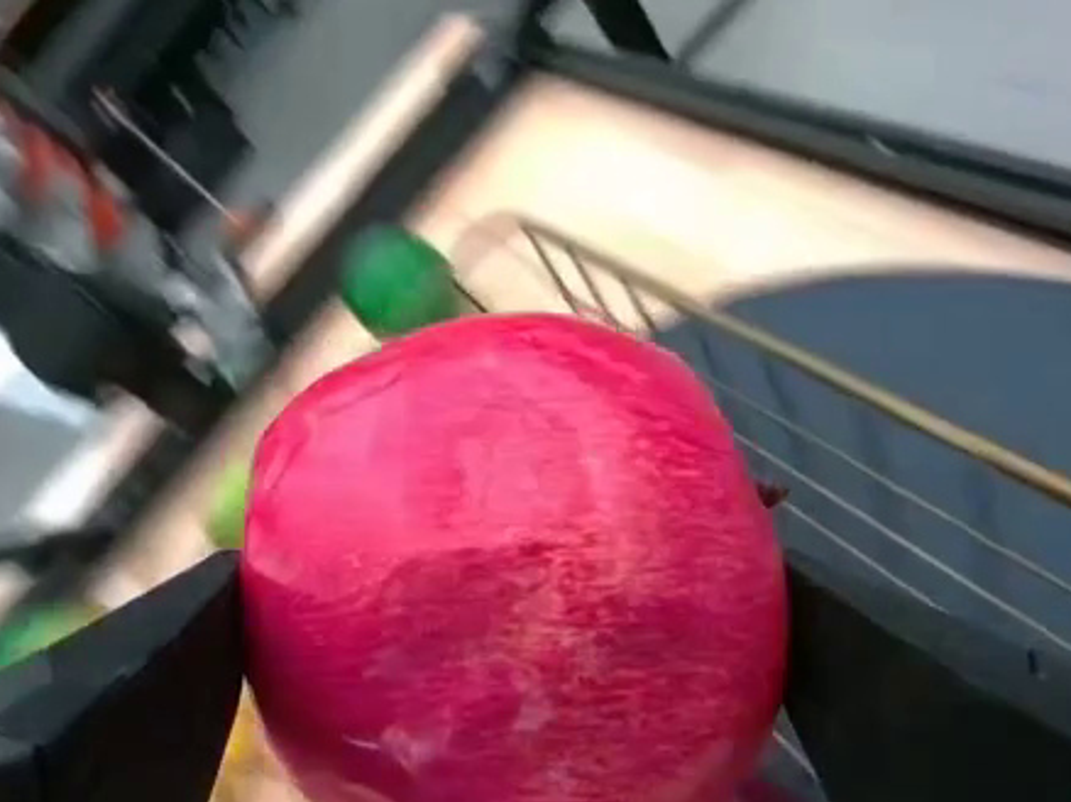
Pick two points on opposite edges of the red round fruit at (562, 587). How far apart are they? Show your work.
True size ≈ 6.2 cm
Edges: (248, 611), (782, 571)
Size in the image = √((782 − 248)² + (611 − 571)²) = 535 px
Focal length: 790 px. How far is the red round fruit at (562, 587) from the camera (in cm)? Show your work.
Depth = focal length × true size ÷ size in the image = 790 × 6.2 ÷ 535 = 9.2 cm
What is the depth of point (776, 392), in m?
0.334
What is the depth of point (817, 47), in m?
1.577
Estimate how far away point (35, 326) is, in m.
0.536
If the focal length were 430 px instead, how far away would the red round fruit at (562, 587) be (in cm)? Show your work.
Depth = focal length × true size ÷ size in the image = 430 × 6.2 ÷ 535 = 5.0 cm
